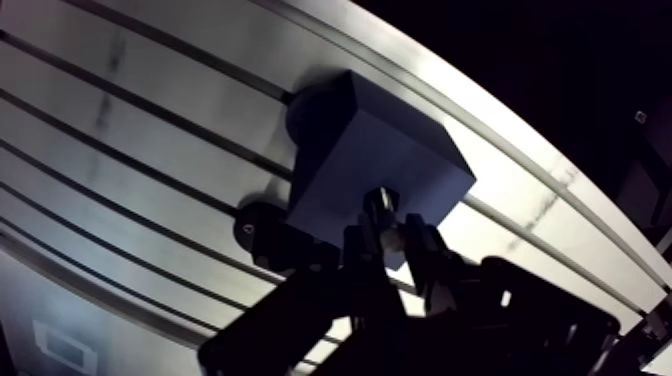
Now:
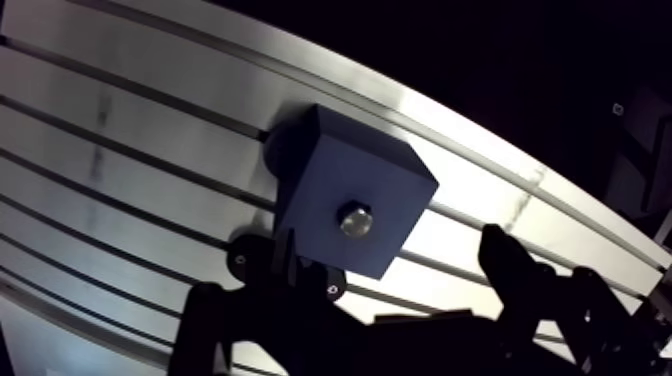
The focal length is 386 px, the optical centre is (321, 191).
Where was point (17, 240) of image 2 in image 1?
[13, 187]
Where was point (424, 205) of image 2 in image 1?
[457, 199]
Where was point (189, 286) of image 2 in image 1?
[192, 251]
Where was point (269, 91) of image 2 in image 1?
[298, 50]
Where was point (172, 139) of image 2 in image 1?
[188, 93]
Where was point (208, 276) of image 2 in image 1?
[213, 242]
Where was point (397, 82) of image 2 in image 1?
[443, 61]
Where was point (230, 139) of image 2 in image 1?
[252, 99]
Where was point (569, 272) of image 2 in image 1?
[580, 279]
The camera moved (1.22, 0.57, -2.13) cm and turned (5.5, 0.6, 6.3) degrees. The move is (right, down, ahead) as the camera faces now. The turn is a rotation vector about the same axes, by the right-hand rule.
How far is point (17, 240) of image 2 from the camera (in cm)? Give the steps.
In image 1: (13, 187)
Lens distortion: too large to triangulate
Depth ~ 29.7 cm
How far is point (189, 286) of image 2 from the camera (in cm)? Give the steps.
In image 1: (192, 251)
Lens distortion: too large to triangulate
Depth ~ 32.5 cm
